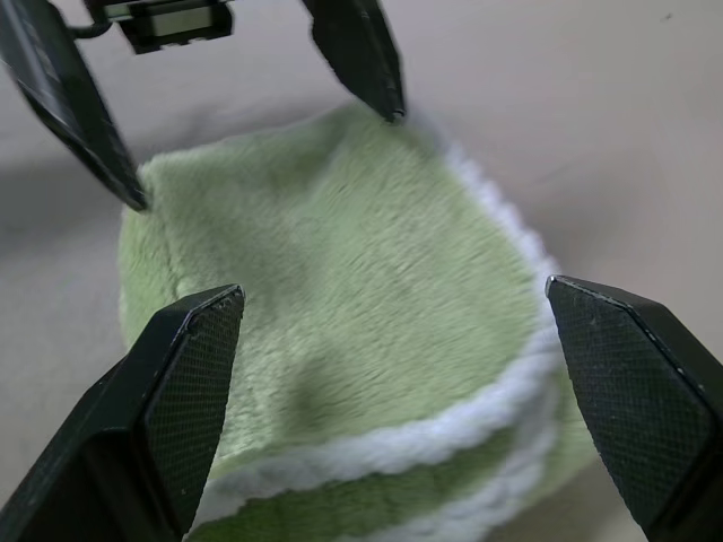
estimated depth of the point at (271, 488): 9cm
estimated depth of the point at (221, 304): 9cm
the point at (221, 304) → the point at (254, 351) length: 4cm
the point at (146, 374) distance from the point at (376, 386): 7cm
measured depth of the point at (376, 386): 12cm
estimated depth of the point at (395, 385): 12cm
